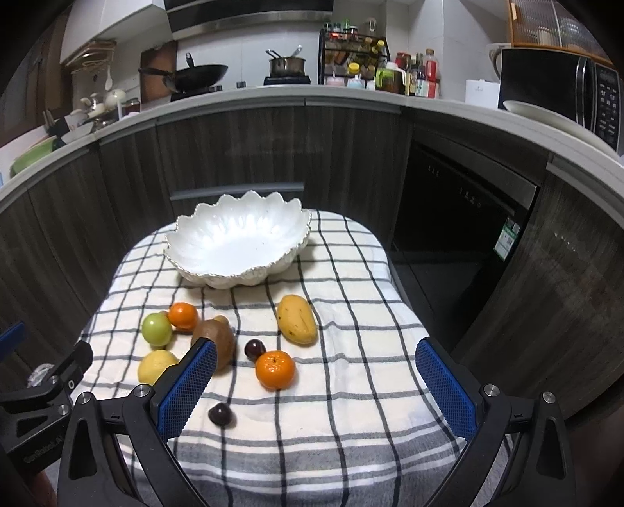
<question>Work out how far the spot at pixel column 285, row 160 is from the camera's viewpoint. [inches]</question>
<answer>It's 34.1 inches away.</answer>
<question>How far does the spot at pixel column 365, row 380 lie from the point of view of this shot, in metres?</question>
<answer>0.262 metres, roughly.</answer>
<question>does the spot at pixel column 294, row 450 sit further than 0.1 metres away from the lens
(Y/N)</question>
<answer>Y</answer>
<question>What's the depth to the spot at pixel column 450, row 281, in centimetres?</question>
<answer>The depth is 61.1 centimetres.</answer>
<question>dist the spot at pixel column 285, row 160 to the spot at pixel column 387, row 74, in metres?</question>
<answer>I get 0.608 metres.</answer>
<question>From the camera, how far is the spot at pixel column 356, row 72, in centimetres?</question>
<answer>It's roughly 90.0 centimetres from the lens.</answer>
